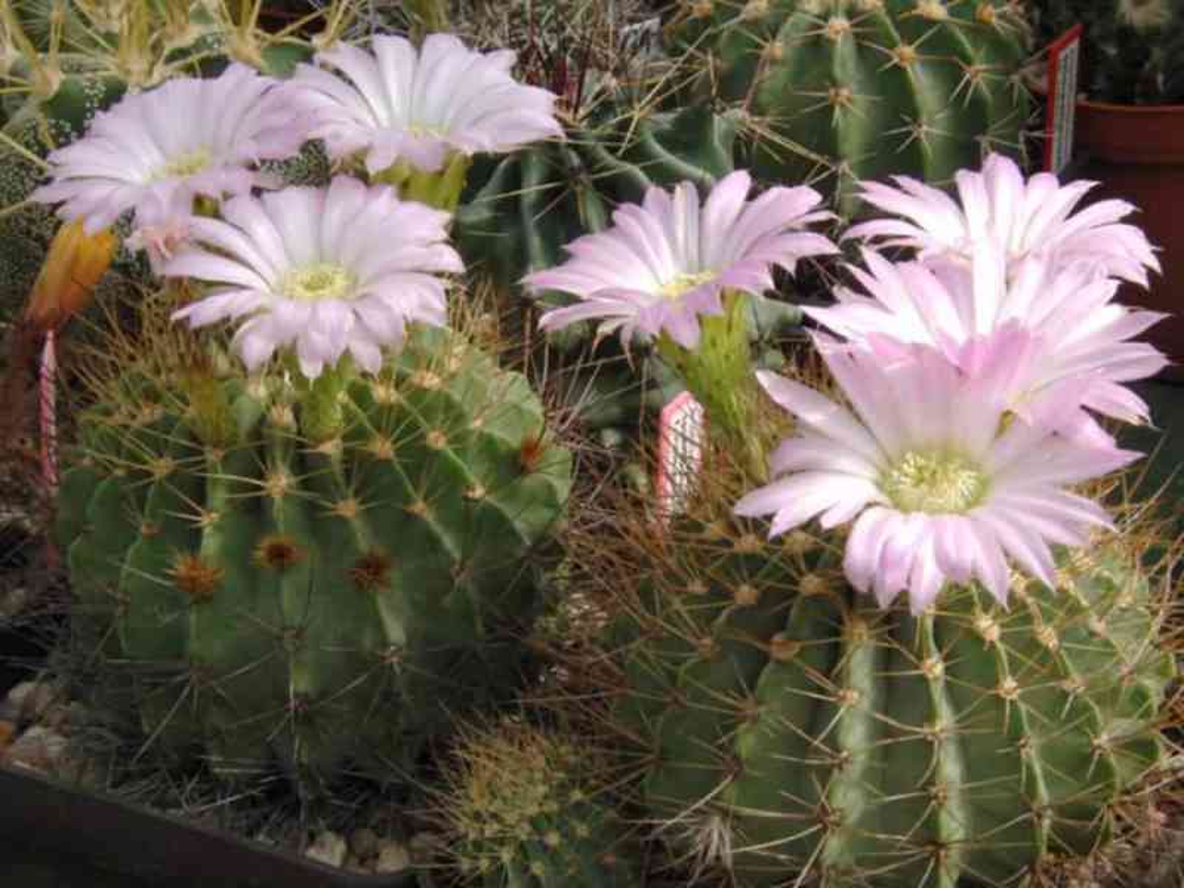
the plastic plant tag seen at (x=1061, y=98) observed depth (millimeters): 822
